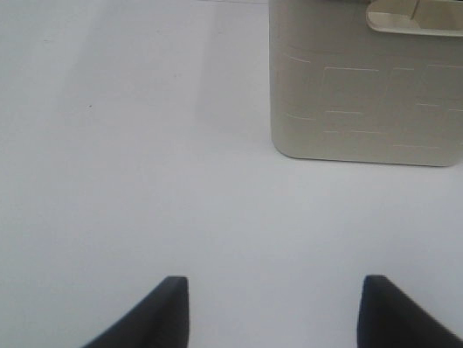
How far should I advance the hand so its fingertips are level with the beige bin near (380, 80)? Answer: 10.4 in ahead.
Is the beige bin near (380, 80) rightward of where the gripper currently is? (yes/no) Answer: yes
